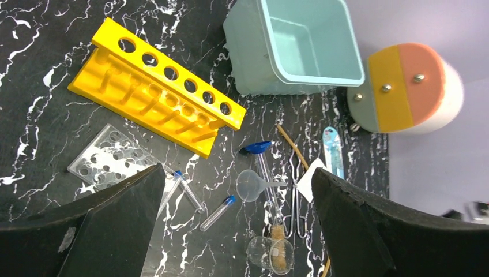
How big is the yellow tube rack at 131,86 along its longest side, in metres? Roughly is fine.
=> around 0.24 m
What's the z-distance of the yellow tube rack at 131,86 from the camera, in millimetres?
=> around 323 mm
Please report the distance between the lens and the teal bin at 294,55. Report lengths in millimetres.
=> around 657 mm
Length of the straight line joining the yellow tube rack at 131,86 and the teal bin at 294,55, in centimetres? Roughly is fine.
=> around 47 cm
